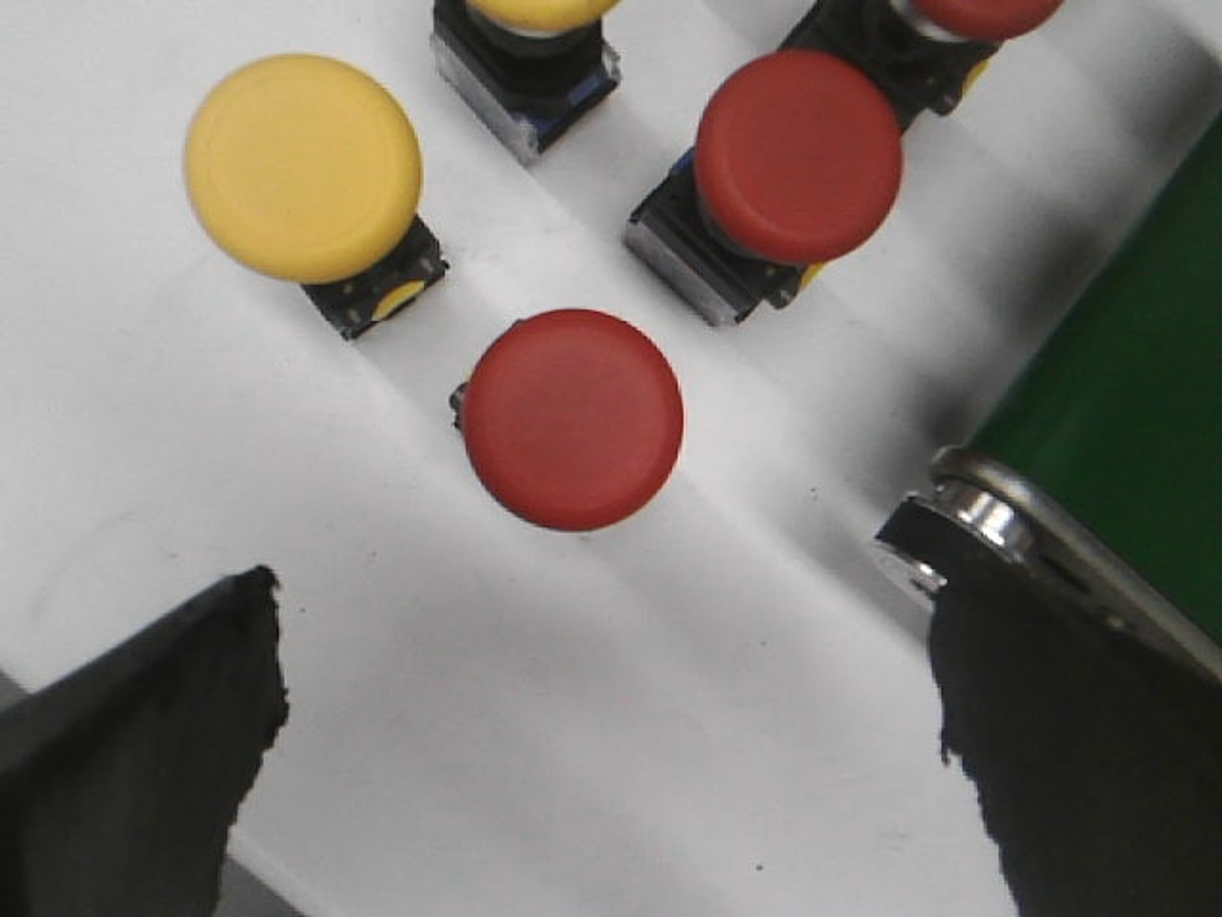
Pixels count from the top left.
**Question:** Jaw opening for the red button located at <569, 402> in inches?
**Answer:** Around 1.5 inches.

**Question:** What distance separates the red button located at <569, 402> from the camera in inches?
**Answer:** Around 6.3 inches.

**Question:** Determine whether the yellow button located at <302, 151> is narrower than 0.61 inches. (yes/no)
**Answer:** No.

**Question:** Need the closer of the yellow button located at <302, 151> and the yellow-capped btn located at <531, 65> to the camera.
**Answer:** The yellow button.

